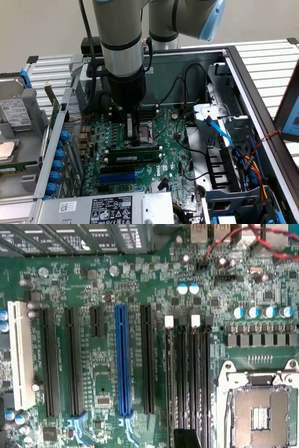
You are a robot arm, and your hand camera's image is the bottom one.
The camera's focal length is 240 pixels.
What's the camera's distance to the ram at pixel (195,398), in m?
The camera is 0.200 m from the ram at pixel (195,398).
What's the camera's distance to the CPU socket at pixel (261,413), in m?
The camera is 0.198 m from the CPU socket at pixel (261,413).
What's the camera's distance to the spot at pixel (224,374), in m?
The camera is 0.200 m from the spot at pixel (224,374).
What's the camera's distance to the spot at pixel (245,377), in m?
The camera is 0.197 m from the spot at pixel (245,377).
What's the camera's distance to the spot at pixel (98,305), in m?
The camera is 0.204 m from the spot at pixel (98,305).
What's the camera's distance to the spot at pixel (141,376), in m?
The camera is 0.204 m from the spot at pixel (141,376).
